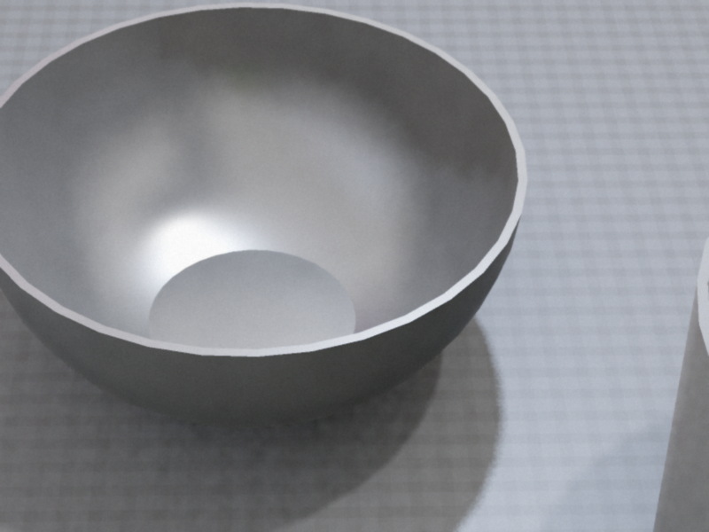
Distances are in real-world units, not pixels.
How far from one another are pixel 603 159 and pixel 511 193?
13.6 cm

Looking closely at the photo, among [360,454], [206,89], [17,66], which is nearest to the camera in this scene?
[360,454]

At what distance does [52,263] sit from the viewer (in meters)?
0.61

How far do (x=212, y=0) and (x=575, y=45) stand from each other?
166 mm

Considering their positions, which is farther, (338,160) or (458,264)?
(338,160)

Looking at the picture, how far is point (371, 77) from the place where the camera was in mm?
650

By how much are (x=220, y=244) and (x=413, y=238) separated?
0.245 ft

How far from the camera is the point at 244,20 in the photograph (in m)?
0.65

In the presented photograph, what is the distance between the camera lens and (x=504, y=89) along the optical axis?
743 mm

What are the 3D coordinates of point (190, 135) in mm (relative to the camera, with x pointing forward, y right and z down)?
(662, -63, -50)

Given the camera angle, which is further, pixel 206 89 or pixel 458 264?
pixel 206 89

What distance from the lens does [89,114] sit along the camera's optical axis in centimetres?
64.0

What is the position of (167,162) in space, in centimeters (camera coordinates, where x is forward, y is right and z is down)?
(65.9, -7.2, -3.9)

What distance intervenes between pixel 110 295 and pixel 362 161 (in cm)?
10.9

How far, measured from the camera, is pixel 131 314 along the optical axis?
0.63 meters

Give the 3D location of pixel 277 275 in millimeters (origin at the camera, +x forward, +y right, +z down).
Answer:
(647, -29, 3)

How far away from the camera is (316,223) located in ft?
2.17

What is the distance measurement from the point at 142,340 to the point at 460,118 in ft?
0.56

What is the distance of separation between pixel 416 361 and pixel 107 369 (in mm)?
97

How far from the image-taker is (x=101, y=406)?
601 millimetres

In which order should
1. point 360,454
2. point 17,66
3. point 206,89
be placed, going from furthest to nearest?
1. point 17,66
2. point 206,89
3. point 360,454

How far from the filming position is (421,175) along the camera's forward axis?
64.4 centimetres
